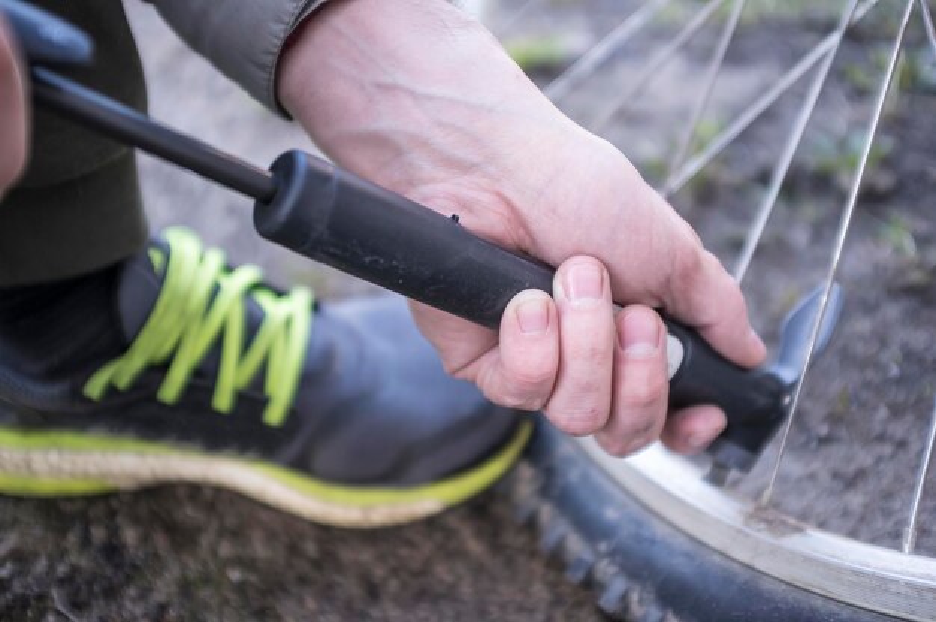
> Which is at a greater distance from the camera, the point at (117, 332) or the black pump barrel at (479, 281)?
The point at (117, 332) is the farther one.
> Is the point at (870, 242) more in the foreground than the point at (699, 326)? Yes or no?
No.
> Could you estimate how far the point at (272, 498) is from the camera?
Depth: 656 mm.
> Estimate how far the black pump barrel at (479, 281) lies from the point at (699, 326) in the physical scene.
Around 111 mm, point to point.
